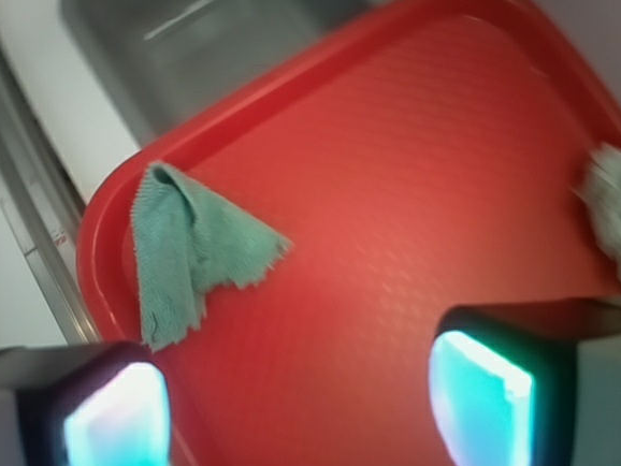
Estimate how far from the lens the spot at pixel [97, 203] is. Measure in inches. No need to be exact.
7
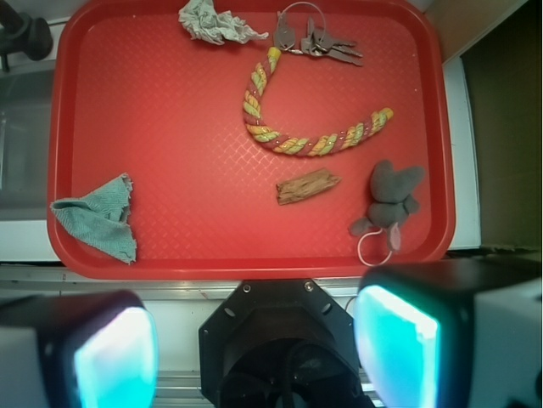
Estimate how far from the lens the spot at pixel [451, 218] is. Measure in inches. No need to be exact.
11
